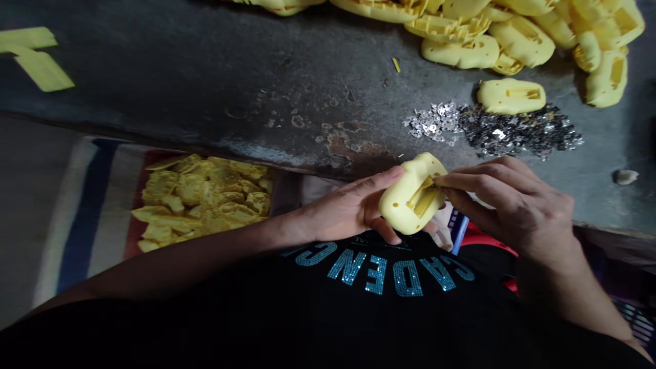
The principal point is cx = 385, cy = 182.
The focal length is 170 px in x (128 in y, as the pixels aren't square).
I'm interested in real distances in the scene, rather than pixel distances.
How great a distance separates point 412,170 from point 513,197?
0.261ft

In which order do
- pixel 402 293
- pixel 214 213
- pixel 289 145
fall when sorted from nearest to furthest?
pixel 402 293, pixel 289 145, pixel 214 213

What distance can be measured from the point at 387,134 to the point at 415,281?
224 mm

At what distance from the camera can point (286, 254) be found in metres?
0.15

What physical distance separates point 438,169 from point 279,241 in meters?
0.18

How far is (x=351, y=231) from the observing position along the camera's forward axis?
0.18m

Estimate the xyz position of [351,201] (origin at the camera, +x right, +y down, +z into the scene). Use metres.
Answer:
(-0.030, 0.022, 0.146)

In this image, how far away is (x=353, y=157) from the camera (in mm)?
223

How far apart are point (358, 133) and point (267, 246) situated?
19.7 centimetres

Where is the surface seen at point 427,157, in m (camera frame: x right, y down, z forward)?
(0.046, -0.037, 0.178)

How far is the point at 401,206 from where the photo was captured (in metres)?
0.13

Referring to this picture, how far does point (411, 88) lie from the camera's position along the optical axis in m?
0.24

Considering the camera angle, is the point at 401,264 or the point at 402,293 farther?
the point at 401,264

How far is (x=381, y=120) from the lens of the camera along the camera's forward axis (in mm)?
233

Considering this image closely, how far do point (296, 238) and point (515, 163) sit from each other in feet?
0.70

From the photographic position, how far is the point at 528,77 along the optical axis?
0.912 feet

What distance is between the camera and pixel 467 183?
0.411ft

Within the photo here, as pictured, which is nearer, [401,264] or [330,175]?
[401,264]

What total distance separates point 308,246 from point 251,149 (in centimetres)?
17.0

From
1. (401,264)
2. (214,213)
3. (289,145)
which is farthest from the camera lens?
(214,213)

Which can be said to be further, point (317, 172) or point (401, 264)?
point (317, 172)

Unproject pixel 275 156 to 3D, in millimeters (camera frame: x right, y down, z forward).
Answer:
(-137, -43, 208)

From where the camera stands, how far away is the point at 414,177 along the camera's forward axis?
0.15 metres
